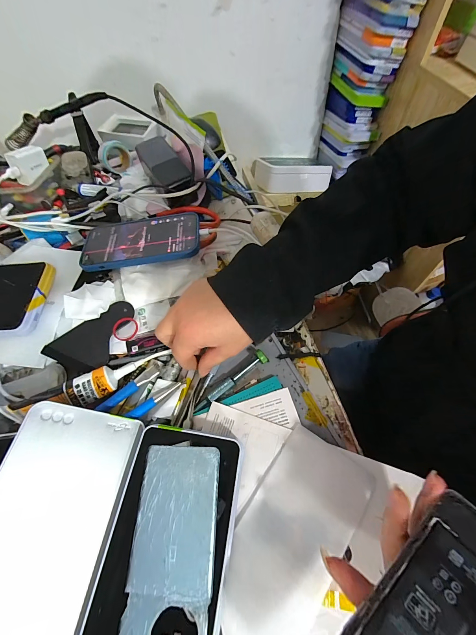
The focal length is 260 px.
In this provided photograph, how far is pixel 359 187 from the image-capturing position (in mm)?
278

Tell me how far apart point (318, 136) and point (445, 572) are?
112.8 cm

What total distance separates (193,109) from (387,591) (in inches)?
40.80

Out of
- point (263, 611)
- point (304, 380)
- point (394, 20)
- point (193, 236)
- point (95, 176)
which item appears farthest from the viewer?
point (394, 20)

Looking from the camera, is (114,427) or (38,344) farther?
(38,344)

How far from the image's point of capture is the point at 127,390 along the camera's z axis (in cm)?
29.0

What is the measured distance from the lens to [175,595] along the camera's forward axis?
0.671 ft

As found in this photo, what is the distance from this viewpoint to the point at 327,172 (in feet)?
2.854

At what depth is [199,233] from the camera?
35.7 cm

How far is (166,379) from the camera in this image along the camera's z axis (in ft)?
0.994

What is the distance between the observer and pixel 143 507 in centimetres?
23.4

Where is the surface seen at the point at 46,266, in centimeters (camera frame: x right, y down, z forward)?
(-24.4, -6.5, 33.3)

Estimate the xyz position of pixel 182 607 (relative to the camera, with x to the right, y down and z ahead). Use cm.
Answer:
(-4.3, 22.2, 20.0)

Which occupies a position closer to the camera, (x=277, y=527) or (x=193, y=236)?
(x=277, y=527)

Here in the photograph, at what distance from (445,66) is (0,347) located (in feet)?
3.362

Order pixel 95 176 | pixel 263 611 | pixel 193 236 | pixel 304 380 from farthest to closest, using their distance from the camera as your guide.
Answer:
1. pixel 95 176
2. pixel 193 236
3. pixel 304 380
4. pixel 263 611

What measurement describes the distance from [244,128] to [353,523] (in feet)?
3.278

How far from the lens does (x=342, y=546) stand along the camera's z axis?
8.87 inches

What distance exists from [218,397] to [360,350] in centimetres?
37.4

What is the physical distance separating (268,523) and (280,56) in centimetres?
102.5

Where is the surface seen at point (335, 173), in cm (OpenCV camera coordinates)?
(33.1, -49.0, 89.0)

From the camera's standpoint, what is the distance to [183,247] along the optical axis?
34.4 centimetres

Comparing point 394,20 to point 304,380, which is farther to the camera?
point 394,20
